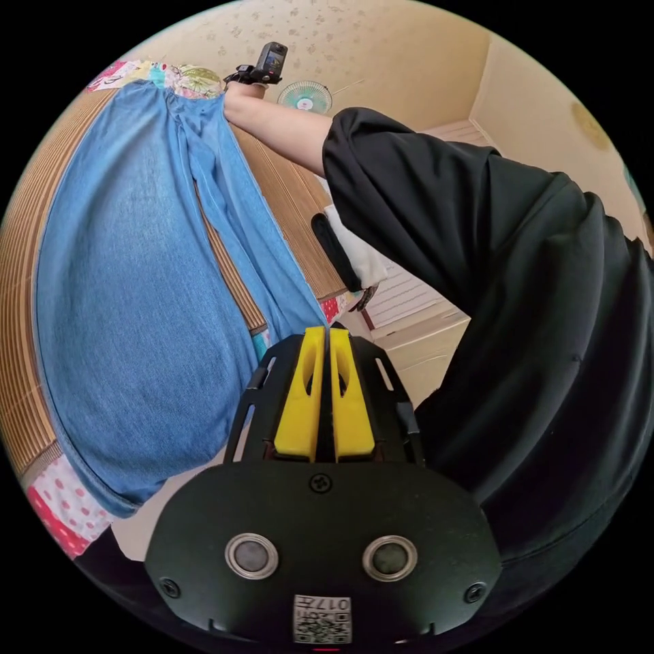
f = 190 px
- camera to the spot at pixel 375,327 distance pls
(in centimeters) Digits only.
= 285.6
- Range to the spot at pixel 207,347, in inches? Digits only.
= 7.0
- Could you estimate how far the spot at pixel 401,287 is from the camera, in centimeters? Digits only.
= 242.8
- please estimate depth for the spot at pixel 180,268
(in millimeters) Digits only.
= 173
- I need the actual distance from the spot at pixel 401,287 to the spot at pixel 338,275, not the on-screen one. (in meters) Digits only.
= 2.024
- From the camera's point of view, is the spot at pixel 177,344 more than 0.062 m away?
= yes
